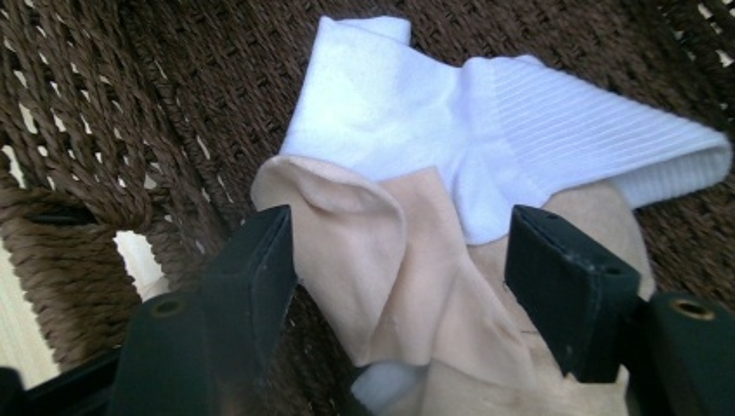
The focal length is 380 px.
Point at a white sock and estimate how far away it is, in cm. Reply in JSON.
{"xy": [416, 111], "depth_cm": 18.5}
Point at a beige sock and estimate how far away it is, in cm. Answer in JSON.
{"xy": [382, 252], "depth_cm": 15.1}
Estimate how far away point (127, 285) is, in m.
0.109
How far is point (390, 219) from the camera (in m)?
0.147
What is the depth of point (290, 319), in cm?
19.0
